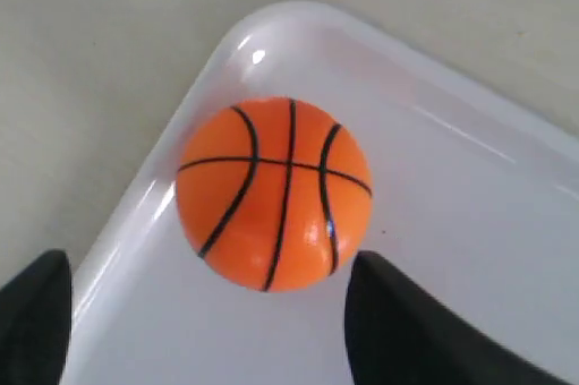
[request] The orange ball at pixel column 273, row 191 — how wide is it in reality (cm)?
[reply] 5.6 cm
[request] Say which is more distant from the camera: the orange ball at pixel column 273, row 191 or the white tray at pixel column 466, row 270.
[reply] the white tray
